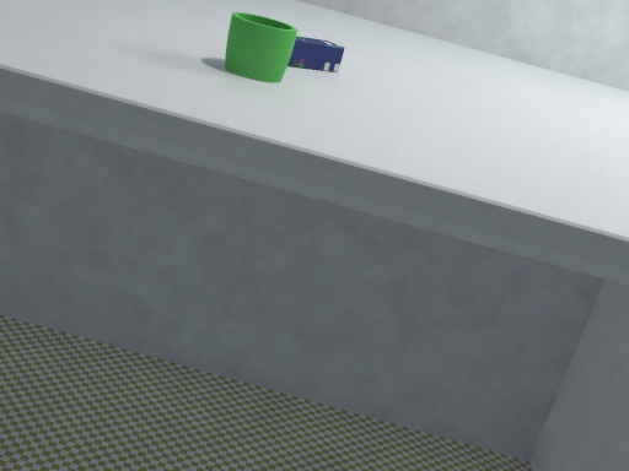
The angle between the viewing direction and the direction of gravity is 70°.
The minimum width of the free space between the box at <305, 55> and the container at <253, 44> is 4.7 centimetres.
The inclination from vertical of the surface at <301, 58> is 0°.
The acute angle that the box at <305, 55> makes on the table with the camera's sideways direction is 35°.
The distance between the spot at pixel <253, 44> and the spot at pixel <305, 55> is 11.8 centimetres.
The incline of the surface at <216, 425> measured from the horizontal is 0°.
